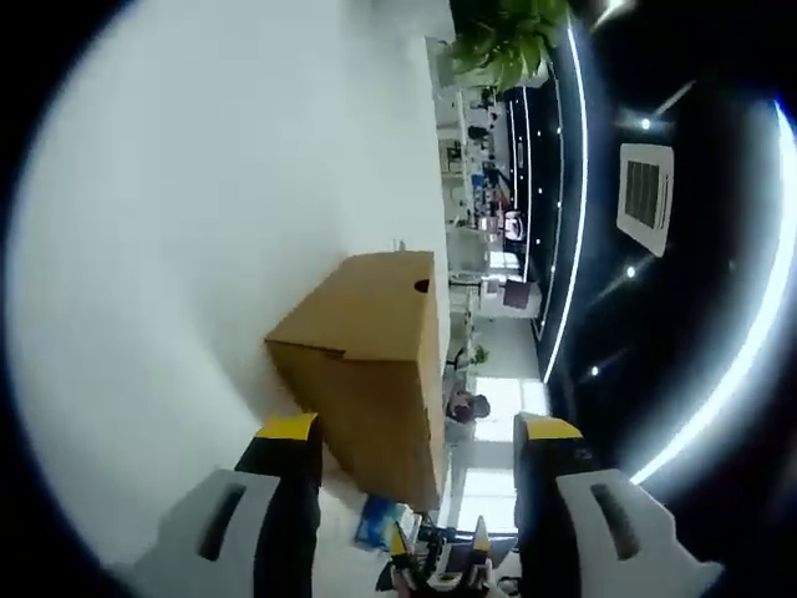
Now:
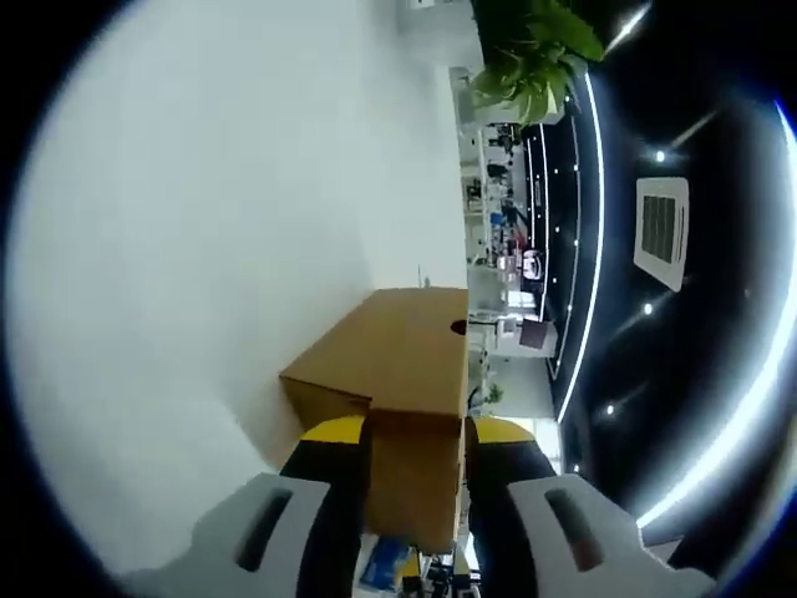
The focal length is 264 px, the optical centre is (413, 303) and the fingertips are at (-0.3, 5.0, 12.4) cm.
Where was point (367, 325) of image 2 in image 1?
[342, 288]
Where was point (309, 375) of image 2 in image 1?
[290, 336]
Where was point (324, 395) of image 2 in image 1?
[300, 350]
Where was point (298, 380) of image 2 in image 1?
[281, 342]
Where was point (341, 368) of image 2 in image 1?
[315, 325]
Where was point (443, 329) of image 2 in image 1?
[408, 289]
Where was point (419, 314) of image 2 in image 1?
[386, 277]
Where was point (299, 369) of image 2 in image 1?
[282, 332]
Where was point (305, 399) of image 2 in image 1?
[286, 357]
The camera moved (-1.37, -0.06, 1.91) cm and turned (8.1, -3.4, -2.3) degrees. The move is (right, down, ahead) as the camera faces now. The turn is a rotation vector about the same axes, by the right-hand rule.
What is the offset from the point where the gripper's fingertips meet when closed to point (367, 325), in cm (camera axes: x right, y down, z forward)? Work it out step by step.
Match in image 1: (342, 288)
Lens distortion: too large to triangulate
Depth by eye ≈ 19.6 cm
Right of the camera = (x − centre x) × depth / focal length = (367 − 413) × 19.6 / 264 = -3.4 cm
Down from the camera = (y − centre y) × depth / focal length = (325 − 303) × 19.6 / 264 = 1.6 cm
Offset = (right, down, depth) − fingertips = (-3.4, 1.6, 19.6) − (-0.3, 5.0, 12.4) = (-3.1, -3.4, 7.2) cm
If I closed now, would that point be between the fingertips? no
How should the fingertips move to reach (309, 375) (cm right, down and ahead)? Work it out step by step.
Match in image 1: (290, 336)
Lens distortion: small
Corrected for the turn = (290, 336) rotated by (-8.1, 3.4, 2.3) degrees = (304, 369)
Shift in y = 369 − 375 = -6 px, too small to triangulate
Depth by eye ≈ 14.1 cm
Right of the camera ≈ -6.1 cm
Down from the camera ≈ 4.2 cm
Offset = (right, down, depth) − fingertips = (-6.1, 4.2, 14.1) − (-0.3, 5.0, 12.4) = (-5.8, -0.8, 1.7) cm
If I closed now, would that point be between the fingertips? no
